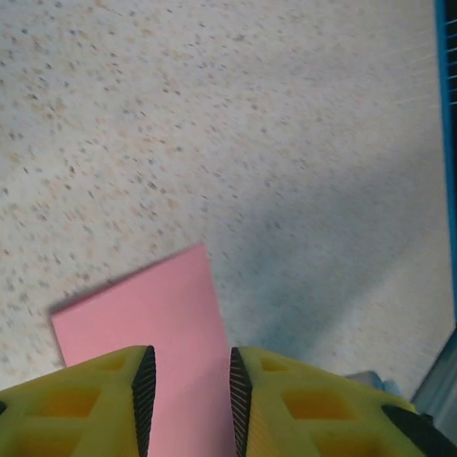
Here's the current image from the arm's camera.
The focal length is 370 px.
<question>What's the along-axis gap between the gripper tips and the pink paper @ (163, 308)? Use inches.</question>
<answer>3.8 inches.</answer>
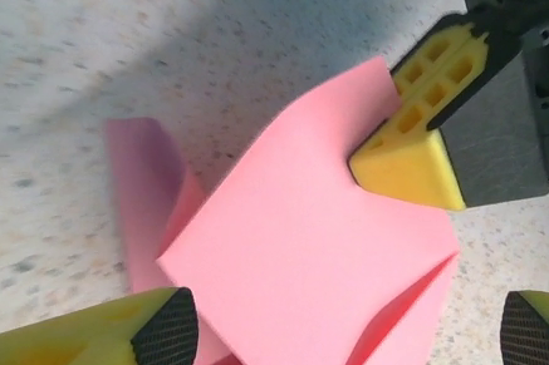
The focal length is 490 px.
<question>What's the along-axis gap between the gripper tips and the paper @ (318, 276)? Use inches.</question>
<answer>2.6 inches.</answer>
